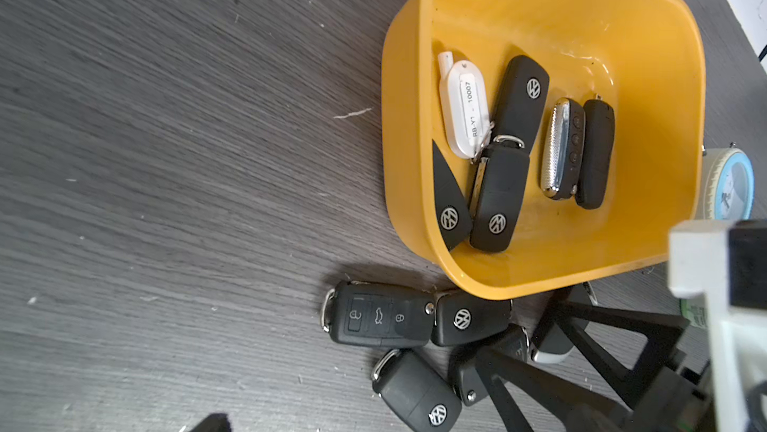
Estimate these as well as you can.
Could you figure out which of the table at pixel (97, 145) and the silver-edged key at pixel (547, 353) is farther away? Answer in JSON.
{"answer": "silver-edged key"}

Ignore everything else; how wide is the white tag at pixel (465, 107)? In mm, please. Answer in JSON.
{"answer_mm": 29}

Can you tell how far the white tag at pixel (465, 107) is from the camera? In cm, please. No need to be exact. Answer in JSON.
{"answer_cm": 21}

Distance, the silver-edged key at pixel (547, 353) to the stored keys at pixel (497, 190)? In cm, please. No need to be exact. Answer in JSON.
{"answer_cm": 14}

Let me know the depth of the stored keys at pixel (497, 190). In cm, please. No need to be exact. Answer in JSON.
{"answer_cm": 22}

